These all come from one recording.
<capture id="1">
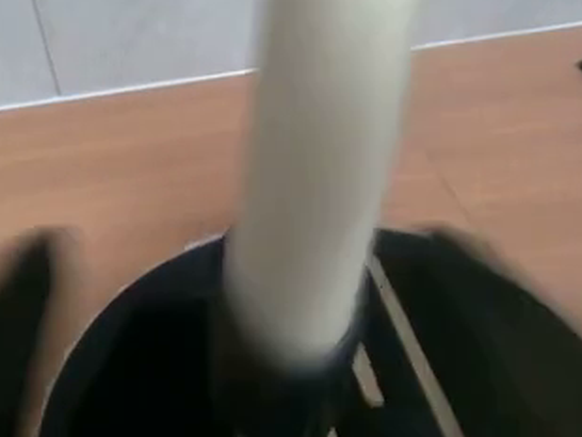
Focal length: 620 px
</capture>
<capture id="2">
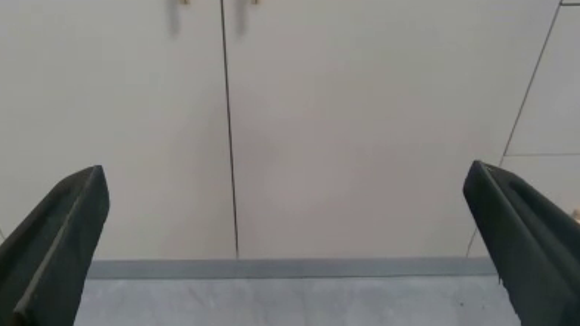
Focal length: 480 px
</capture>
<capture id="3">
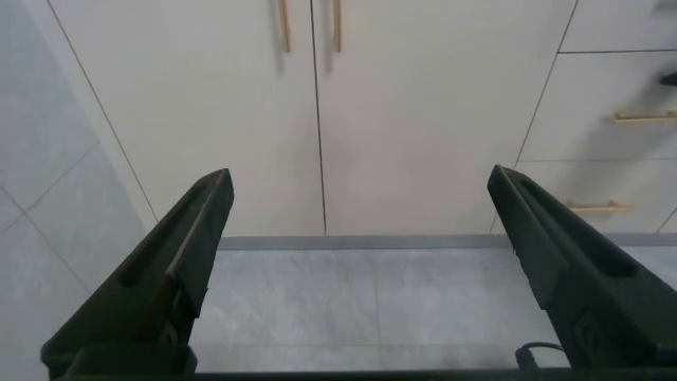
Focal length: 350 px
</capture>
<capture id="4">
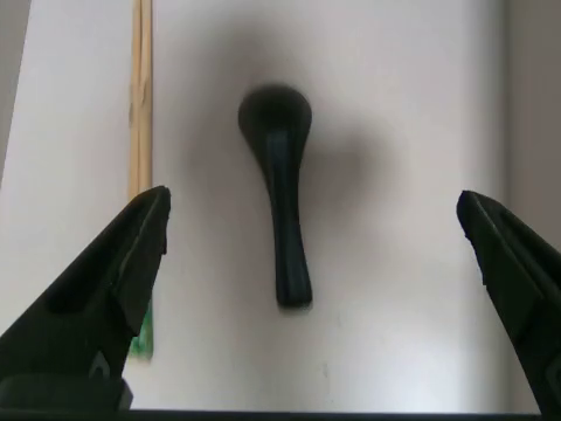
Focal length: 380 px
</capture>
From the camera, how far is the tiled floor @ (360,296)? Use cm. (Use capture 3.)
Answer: approximately 88.2 cm
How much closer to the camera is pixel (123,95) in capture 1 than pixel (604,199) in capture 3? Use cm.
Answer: 18.3 cm
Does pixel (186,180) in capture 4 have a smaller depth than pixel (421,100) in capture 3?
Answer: yes
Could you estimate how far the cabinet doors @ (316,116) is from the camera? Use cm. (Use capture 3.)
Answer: approximately 66.2 cm
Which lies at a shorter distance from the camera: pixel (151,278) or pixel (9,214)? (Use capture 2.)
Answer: pixel (9,214)
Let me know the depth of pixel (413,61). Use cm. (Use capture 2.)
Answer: approximately 65.5 cm
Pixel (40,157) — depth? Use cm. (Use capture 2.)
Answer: approximately 70.8 cm
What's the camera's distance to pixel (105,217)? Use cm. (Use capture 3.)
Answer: approximately 71.1 cm
